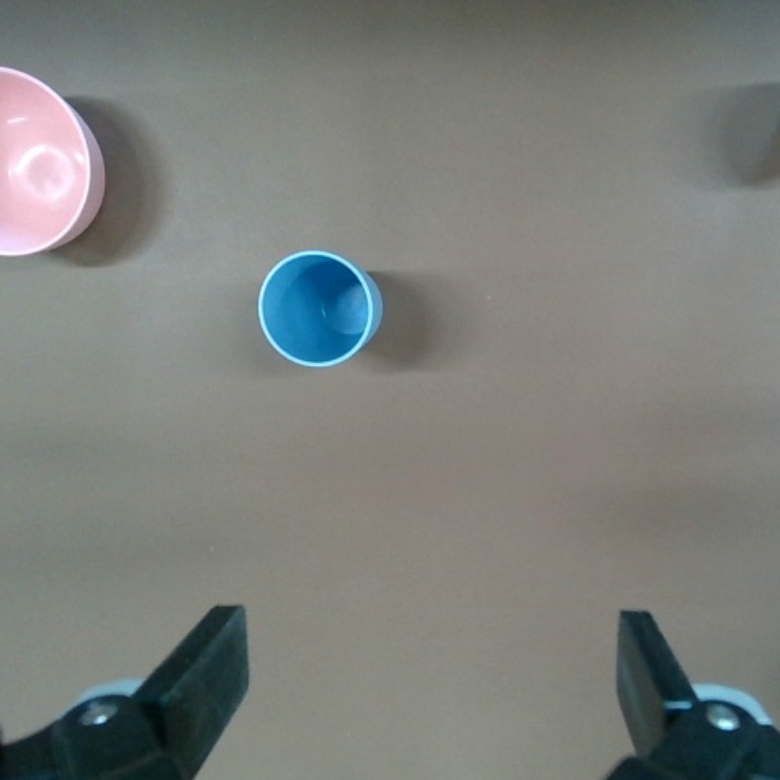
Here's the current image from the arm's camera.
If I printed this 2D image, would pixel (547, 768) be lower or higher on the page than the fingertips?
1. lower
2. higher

1. lower

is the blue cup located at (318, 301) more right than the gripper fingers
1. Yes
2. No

2. No

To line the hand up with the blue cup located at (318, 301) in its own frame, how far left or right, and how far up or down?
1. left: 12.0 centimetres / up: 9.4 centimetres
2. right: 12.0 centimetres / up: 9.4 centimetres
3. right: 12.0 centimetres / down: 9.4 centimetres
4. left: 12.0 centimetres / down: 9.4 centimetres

1. left: 12.0 centimetres / up: 9.4 centimetres

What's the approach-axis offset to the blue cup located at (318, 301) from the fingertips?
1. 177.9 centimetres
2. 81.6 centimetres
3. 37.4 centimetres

3. 37.4 centimetres

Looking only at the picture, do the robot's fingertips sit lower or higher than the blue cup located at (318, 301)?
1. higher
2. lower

2. lower

